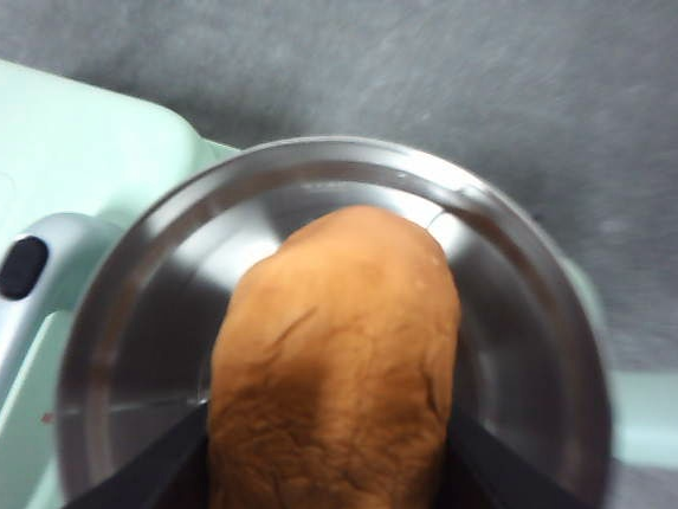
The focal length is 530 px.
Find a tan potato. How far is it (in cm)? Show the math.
Location: (335, 352)
Edges: (212, 382), (450, 396)
Apparent span = √((450 - 212)² + (396 - 382)²) = 238 px
True span ≈ 4.5 cm
Distance from the camera = focal length · true span / apparent span = 530 · 4.5 / 238 = 10.0 cm
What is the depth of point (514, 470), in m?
0.086
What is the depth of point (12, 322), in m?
0.180
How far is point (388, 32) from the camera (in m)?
0.327
